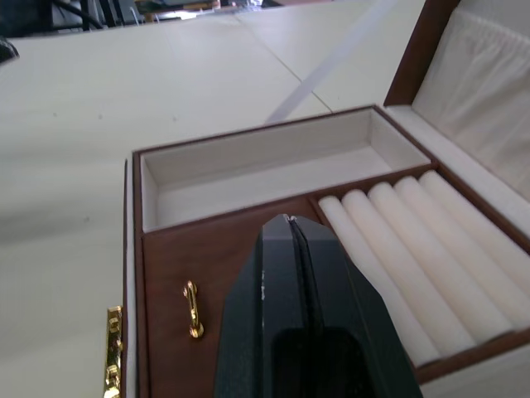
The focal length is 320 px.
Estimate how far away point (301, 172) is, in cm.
21.2
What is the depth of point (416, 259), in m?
0.128
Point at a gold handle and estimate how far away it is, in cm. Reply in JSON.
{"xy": [190, 289], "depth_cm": 11.4}
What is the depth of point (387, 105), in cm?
21.8
